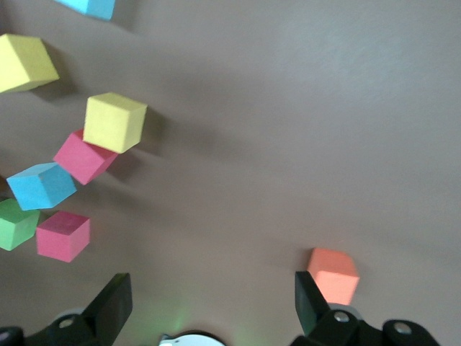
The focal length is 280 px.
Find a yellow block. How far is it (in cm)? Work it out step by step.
Pixel: (114, 119)
Edges: (85, 117), (142, 128)
Size in pixels = sqrt((142 - 85)^2 + (128 - 117)^2) = 58 px
True size: about 7.9 cm
Distance = focal length * true size / size in pixels = 280 * 7.9 / 58 = 38.1 cm
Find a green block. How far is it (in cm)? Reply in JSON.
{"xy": [18, 223], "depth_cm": 47.4}
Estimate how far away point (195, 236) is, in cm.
50.4
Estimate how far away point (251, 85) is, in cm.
39.5
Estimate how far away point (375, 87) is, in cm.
37.6
